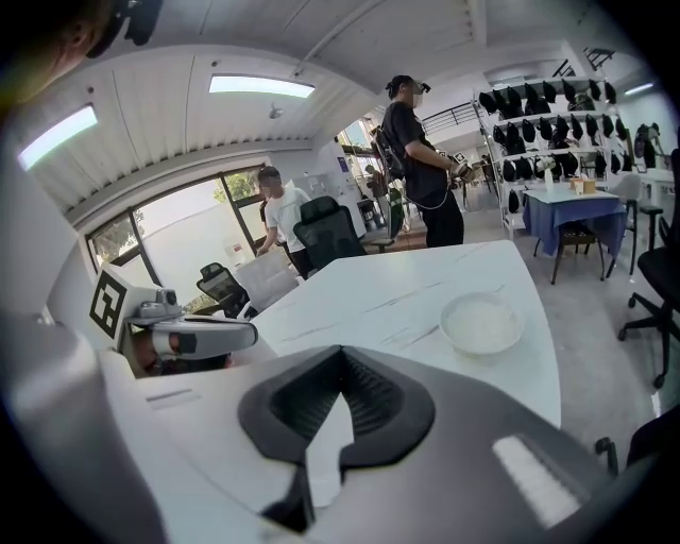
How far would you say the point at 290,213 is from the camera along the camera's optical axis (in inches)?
56.53

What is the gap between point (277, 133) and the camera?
8.127 ft

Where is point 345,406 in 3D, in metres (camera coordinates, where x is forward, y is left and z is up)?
(0.161, -0.003, -0.172)

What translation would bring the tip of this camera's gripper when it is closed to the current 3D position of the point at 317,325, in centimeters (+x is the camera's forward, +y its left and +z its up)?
(24.4, 5.3, -8.0)

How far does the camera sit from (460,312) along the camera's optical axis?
0.180 meters

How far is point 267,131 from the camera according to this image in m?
2.264

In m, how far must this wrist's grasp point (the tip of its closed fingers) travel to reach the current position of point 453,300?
0.178

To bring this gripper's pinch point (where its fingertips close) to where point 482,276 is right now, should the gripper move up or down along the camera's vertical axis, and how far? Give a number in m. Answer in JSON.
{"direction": "up", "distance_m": 0.034}

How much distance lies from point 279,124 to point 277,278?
2.906m

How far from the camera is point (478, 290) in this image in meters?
0.241

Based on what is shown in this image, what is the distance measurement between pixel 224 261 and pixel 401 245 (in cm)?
308.7

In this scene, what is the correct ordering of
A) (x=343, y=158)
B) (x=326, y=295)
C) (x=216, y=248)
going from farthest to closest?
(x=343, y=158)
(x=216, y=248)
(x=326, y=295)

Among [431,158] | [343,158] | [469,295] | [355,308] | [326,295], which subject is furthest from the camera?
[343,158]

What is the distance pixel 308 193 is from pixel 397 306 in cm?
299.1

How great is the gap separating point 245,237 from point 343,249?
88.62 inches

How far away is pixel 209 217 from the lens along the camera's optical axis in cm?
227.2

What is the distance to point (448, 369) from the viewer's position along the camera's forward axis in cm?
15.5

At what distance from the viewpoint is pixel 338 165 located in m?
3.958

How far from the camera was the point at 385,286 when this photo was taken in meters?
0.396

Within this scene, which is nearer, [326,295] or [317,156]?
[326,295]

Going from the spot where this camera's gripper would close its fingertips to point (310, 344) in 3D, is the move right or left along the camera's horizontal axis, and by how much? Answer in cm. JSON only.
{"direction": "left", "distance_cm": 5.8}

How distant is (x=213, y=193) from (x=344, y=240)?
9.119 ft

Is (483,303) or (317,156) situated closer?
(483,303)

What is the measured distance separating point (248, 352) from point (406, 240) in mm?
2830

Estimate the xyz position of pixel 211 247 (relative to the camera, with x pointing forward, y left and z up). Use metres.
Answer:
(2.306, 2.273, 0.351)

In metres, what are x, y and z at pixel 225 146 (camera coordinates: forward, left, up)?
(2.015, 2.052, 2.118)

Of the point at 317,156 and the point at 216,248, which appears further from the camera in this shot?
the point at 317,156
